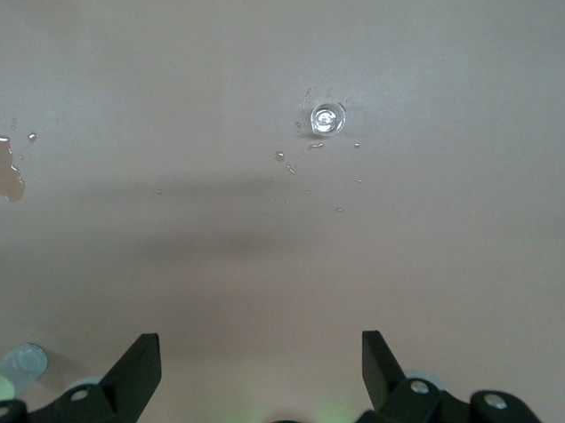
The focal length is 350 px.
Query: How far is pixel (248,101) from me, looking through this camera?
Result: about 55.8 centimetres
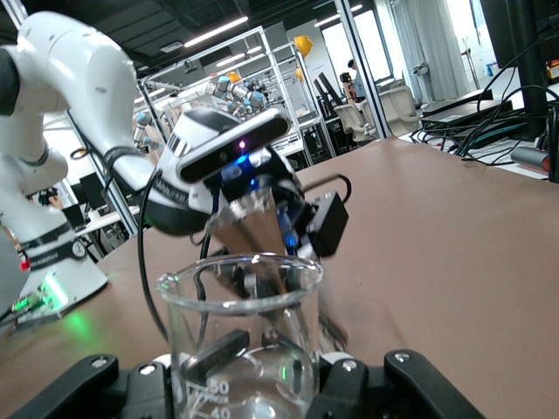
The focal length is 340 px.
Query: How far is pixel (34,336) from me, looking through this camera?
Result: about 74.5 centimetres
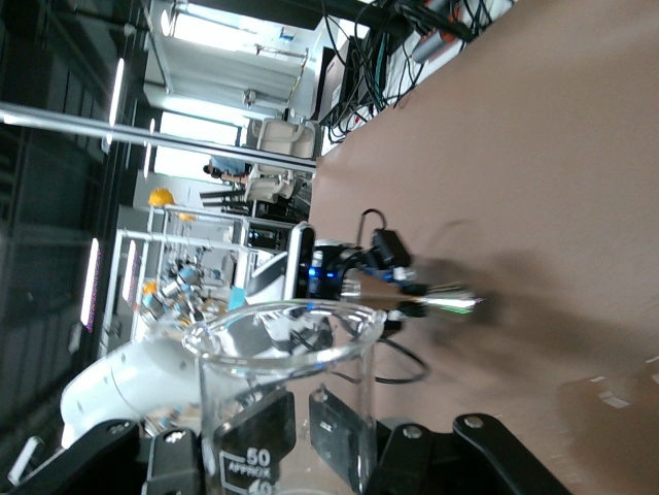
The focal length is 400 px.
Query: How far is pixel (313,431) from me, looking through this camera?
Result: about 9.4 centimetres
